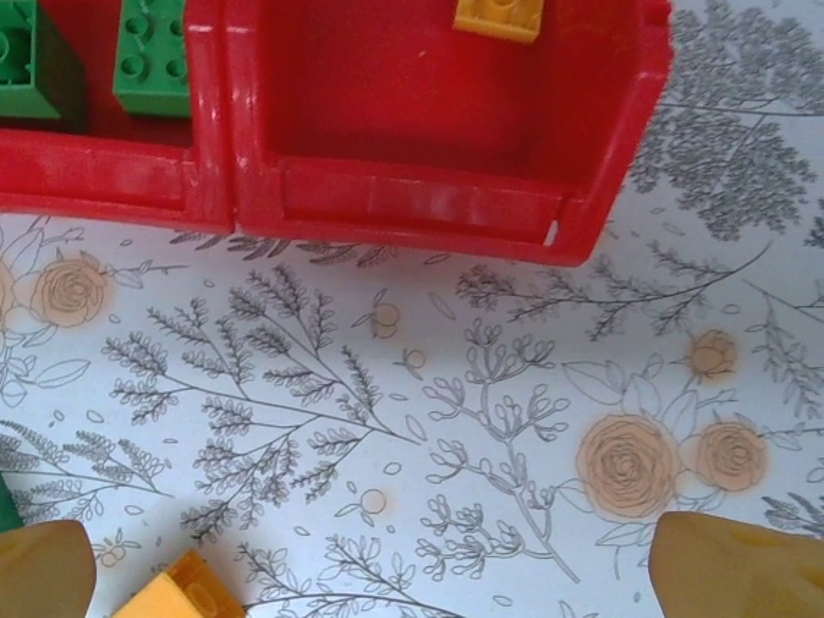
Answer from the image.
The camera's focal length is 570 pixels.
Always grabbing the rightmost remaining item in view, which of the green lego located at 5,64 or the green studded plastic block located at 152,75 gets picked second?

the green lego

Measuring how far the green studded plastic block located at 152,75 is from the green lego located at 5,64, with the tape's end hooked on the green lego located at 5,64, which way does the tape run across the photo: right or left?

right

